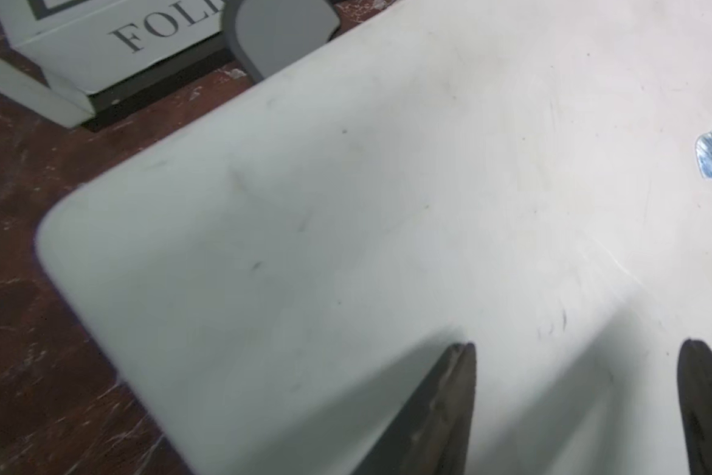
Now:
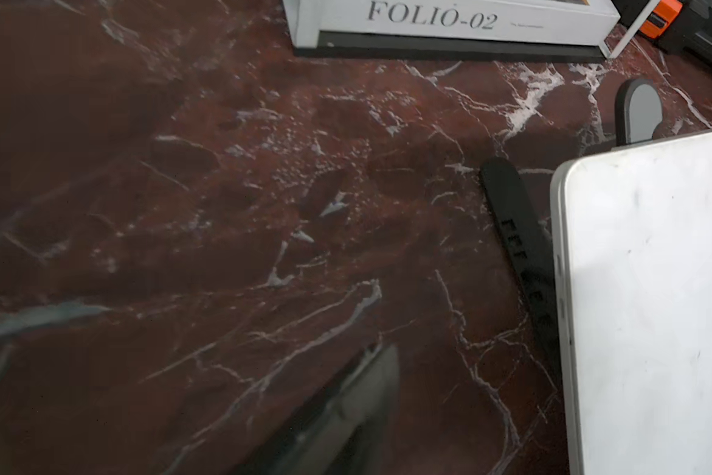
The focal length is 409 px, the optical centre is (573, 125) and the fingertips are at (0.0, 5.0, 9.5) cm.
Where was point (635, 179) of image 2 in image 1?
[226, 156]
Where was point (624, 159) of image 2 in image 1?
[184, 141]
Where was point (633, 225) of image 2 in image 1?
[246, 226]
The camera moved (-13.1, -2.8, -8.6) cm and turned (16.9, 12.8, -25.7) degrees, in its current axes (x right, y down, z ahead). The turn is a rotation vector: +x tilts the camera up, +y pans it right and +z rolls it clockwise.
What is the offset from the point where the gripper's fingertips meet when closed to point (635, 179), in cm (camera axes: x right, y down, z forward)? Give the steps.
Same point in image 1: (226, 156)
Lens distortion: small
Without the rotation = (226, 156) rotated by (-16.9, -12.8, 25.7) degrees = (25, 77)
Parallax in x = 25 - 635 = -610 px
Pixels from centre = 25 - 573 = -548 px
Depth = (focal length * move right - pixels from centre * move ahead) / parallax = (409 * (-13.1) - (-548) * (-8.6)) / (-610) = (-5357.9 - 4712.8) / (-610) = -10070.7 / (-610) = 16.5 cm
Right of the camera = (x - centre x) * depth / focal length = (635 - 573) * 16.5 / 409 = 2.5 cm
Down from the camera = (y - centre y) * depth / focal length = (179 - 125) * 16.5 / 409 = 2.2 cm
Offset = (right, down, depth) - fingertips = (2.5, 2.2, 16.5) - (0.0, 5.0, 9.5) = (2.5, -2.8, 7.0) cm
Would closing now pinch that exact spot? no
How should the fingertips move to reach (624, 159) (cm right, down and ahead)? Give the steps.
Same point in image 1: (184, 141)
Lens distortion: small
Without the rotation = (184, 141) rotated by (-16.9, -12.8, 25.7) degrees = (-16, 36)
Parallax in x = -16 - 624 = -640 px
Pixels from centre = -16 - 573 = -589 px
Depth = (focal length * move right - pixels from centre * move ahead) / parallax = (409 * (-13.1) - (-589) * (-8.6)) / (-640) = (-5357.9 - 5065.4) / (-640) = -10423.3 / (-640) = 16.3 cm
Right of the camera = (x - centre x) * depth / focal length = (624 - 573) * 16.3 / 409 = 2.0 cm
Down from the camera = (y - centre y) * depth / focal length = (159 - 125) * 16.3 / 409 = 1.4 cm
Offset = (right, down, depth) - fingertips = (2.0, 1.4, 16.3) - (0.0, 5.0, 9.5) = (2.0, -3.6, 6.8) cm
Would closing now pinch that exact spot? no
